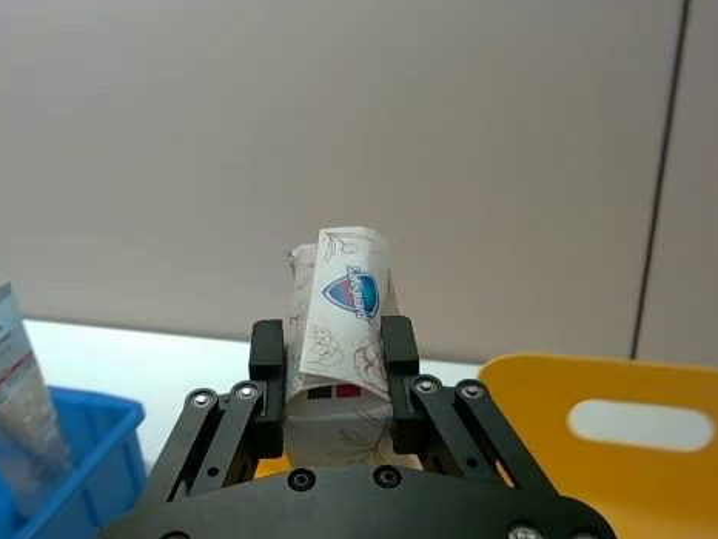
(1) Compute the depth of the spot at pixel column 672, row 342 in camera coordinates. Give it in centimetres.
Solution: 49.9
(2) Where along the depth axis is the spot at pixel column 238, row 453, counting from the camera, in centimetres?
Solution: 13.6
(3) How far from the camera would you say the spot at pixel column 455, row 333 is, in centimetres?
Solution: 54.3
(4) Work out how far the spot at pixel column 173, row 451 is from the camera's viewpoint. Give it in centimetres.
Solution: 13.3
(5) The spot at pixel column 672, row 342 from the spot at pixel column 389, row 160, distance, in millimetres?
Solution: 267
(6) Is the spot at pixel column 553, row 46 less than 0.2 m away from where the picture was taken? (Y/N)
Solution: N.
